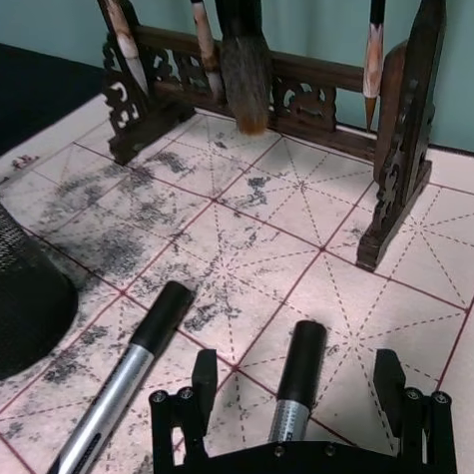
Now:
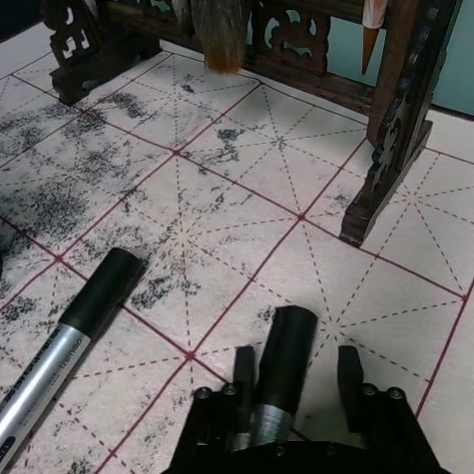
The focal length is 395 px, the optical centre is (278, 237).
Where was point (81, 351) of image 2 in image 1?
[146, 367]
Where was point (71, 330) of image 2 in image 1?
[139, 349]
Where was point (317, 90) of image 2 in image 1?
[329, 143]
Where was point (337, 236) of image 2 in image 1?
[354, 263]
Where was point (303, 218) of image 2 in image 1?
[324, 249]
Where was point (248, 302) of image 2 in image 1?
[281, 322]
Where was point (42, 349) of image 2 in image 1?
[117, 365]
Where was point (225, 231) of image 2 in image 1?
[258, 264]
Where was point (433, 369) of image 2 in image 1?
[442, 371]
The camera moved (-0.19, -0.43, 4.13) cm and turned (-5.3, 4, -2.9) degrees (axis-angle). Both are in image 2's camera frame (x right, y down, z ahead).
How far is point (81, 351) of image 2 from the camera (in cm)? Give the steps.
In image 1: (146, 367)
Lens distortion: small
Corrected for the turn = (146, 367) rotated by (5.3, -4, 2.9) degrees = (113, 323)
Shift in x = 113 - 81 = 32 px
Pixels from centre = 113 - 278 = -165 px
Depth = (focal length * move right - pixels from centre * move ahead) / shift = (395 * (-0.19) - (-165) * 4.13) / 32 = (-75.05 - (-681.45)) / 32 = 606.4 / 32 = 18.9 cm
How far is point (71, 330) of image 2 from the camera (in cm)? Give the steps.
In image 1: (139, 349)
Lens distortion: small
Corrected for the turn = (139, 349) rotated by (5.3, -4, 2.9) degrees = (106, 305)
Shift in x = 106 - 71 = 35 px
Pixels from centre = 106 - 278 = -172 px
Depth = (focal length * move right - pixels from centre * move ahead) / shift = (395 * (-0.19) - (-172) * 4.13) / 35 = (-75.05 - (-710.36)) / 35 = 635.31 / 35 = 18.2 cm
